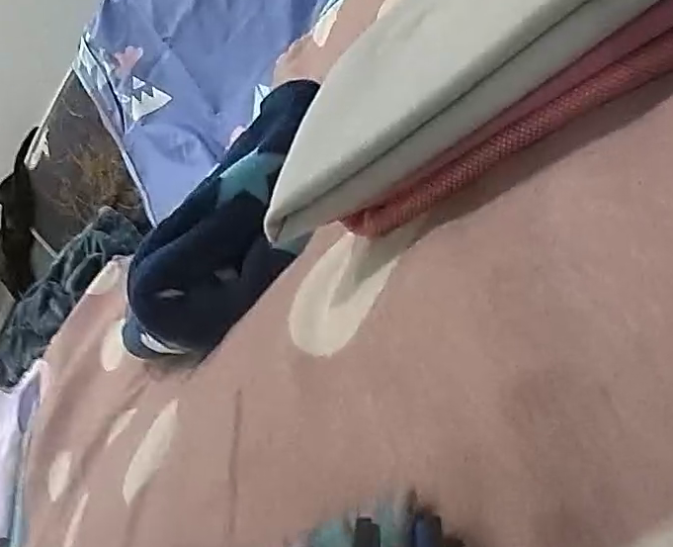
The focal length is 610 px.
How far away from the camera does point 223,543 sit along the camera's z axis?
0.634 ft

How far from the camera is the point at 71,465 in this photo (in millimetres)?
708

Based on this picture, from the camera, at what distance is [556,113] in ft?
0.48

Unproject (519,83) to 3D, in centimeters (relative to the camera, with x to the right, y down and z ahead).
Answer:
(4.5, -5.0, 14.5)

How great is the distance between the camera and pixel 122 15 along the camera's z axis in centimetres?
104.2

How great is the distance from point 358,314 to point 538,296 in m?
0.07

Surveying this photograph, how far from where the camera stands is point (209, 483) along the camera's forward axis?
230mm

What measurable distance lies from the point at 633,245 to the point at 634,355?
0.95 inches

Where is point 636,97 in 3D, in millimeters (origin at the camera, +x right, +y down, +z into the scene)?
(70, -45, 130)

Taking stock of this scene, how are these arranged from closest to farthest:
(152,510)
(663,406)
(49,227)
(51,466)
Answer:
(663,406) → (152,510) → (51,466) → (49,227)

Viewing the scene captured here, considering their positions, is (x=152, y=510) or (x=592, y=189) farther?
(x=152, y=510)

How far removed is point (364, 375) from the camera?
0.547 feet

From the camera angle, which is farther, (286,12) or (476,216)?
(286,12)

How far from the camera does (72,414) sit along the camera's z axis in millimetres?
776

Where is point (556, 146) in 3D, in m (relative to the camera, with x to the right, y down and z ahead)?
(0.055, -0.034, 0.146)

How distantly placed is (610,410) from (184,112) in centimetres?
105.3

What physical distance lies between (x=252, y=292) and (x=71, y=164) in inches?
43.41

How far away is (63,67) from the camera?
4.292 feet

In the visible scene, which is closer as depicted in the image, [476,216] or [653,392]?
[653,392]

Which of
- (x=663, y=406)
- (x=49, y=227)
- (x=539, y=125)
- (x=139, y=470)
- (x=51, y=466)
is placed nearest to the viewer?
(x=663, y=406)

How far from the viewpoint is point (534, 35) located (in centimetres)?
13.8

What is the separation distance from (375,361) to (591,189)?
0.246ft

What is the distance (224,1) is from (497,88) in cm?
89.9
